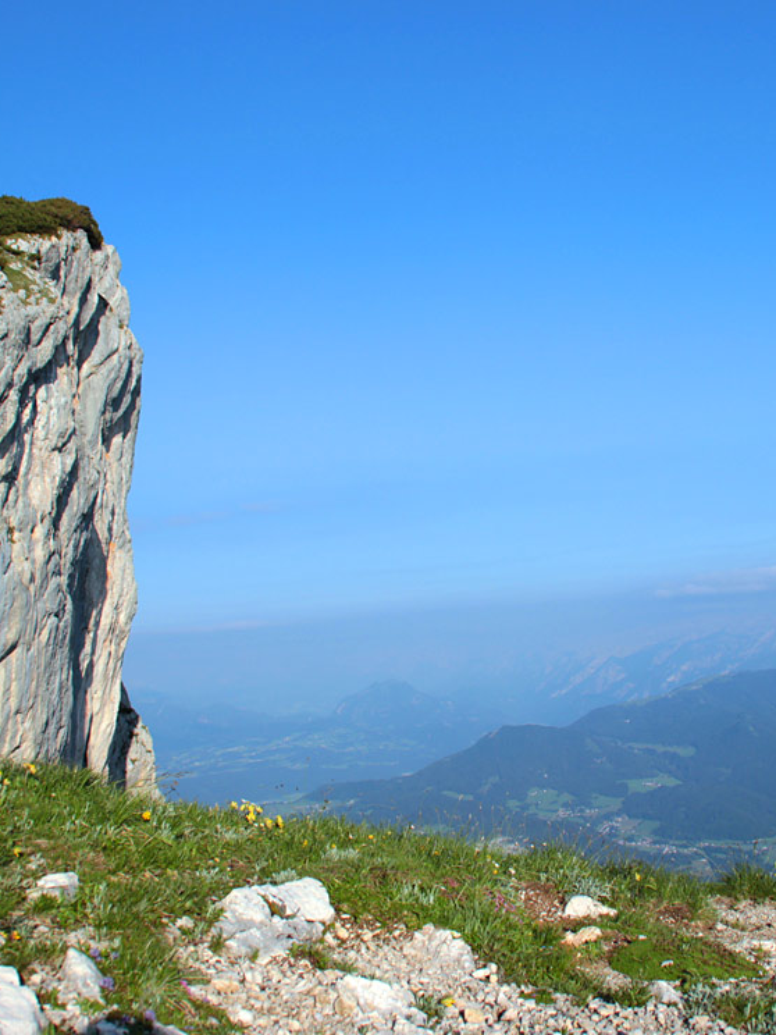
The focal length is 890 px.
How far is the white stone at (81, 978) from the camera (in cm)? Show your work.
Endpoints: (70, 947), (70, 1001)
Actual span ~ 30.8 cm
Span in pixels = 1001 - 947 = 54 px
Distance from the camera = focal length * actual span / span in pixels = 890 * 30.8 / 54 = 507.6 cm
